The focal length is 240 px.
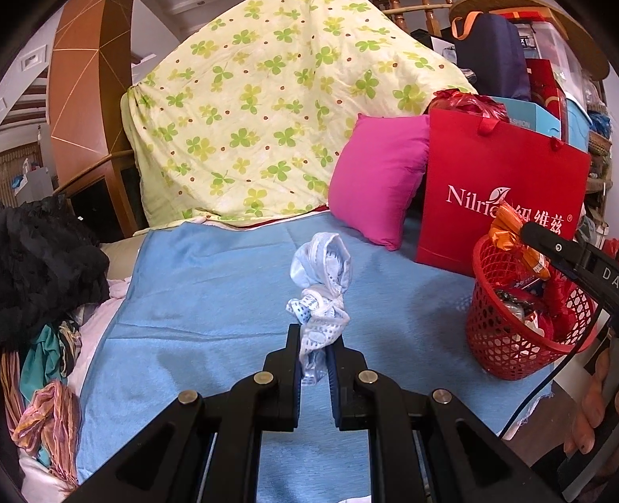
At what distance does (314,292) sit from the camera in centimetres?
11.4

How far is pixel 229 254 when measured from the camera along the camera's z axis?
68.1 cm

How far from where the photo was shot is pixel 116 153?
74.1cm

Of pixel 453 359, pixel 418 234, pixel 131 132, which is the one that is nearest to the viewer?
pixel 453 359

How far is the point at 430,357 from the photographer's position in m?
0.298

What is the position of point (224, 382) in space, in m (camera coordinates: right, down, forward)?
(-0.127, 0.193, 0.306)

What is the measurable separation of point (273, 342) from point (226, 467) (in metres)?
0.346

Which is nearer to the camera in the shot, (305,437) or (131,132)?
(305,437)

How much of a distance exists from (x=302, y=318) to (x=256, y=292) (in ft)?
1.325

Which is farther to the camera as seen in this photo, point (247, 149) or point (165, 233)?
point (247, 149)

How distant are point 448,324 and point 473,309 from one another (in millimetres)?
68

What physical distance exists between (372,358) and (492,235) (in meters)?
0.242

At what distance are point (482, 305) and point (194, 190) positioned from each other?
1005 mm

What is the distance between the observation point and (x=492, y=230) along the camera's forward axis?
0.497ft

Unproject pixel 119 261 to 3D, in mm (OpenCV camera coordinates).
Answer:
(-690, 23, 681)

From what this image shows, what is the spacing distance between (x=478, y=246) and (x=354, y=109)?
71.5 cm

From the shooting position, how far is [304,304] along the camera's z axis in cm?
11.2

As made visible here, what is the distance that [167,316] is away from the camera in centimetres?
45.9

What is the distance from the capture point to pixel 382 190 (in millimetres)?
559

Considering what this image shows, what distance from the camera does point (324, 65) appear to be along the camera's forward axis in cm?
73.1

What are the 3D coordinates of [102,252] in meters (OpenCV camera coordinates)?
(-0.734, -0.011, 0.628)

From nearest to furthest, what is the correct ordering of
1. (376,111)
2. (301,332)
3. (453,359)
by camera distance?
(301,332) → (453,359) → (376,111)

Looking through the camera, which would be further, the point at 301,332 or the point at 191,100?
the point at 191,100
